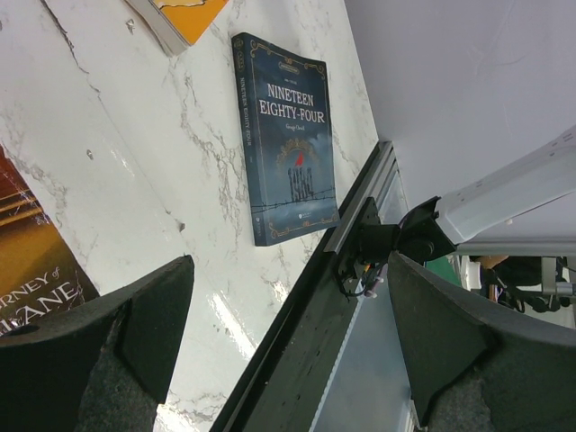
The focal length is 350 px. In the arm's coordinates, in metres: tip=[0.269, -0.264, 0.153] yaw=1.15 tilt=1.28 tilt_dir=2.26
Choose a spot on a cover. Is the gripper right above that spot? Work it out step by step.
Cover: pixel (283, 85)
Where the gripper would land: (107, 266)
Error right in the image ≈ 0.167 m
Error up in the image ≈ 0.199 m
Image right, in the arm's axes = (cos(yaw), sin(yaw)) = (cos(1.15), sin(1.15)) = (0.408, 0.913)
Image up, in the arm's axes = (-sin(yaw), cos(yaw)) = (-0.913, 0.408)
Move = error right × image right + error up × image up = 0.167 × (0.408, 0.913) + 0.199 × (-0.913, 0.408) = (-0.114, 0.234) m
Goal = tip + move = (0.269, -0.264) + (-0.114, 0.234) = (0.155, -0.030) m
Distance to move = √((-0.114)² + 0.234²) = 0.260 m
Lined up (within 0.02 m)? 0.260 ≥ 0.02, so no
